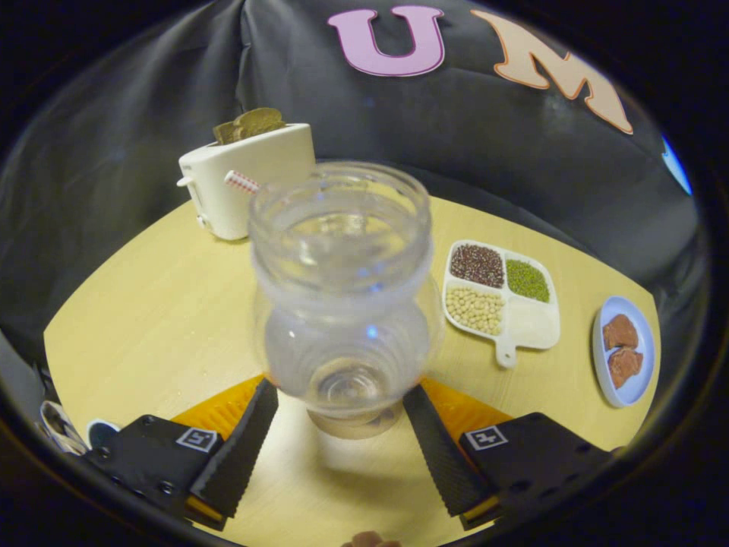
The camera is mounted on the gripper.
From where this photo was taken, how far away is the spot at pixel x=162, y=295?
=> 275 mm
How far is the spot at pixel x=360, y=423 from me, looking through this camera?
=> 160 mm
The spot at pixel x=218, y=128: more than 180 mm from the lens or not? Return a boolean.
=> true
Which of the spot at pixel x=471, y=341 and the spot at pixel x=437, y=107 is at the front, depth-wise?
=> the spot at pixel x=471, y=341
